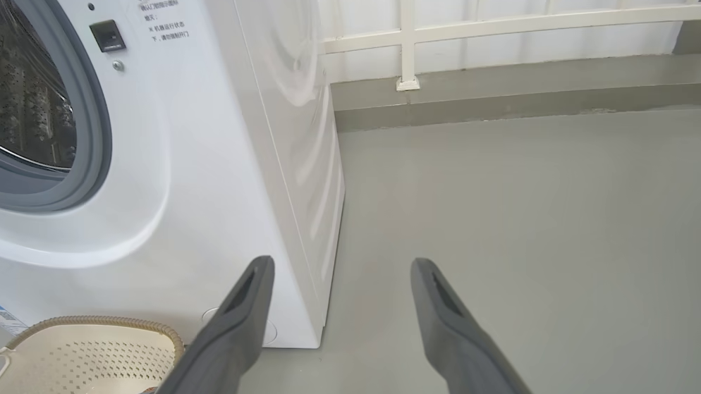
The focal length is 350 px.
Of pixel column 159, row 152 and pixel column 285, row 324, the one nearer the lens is pixel column 159, row 152.
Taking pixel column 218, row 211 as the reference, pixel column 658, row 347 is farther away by 11.6 cm.
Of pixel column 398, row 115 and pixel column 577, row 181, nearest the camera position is pixel column 577, row 181.
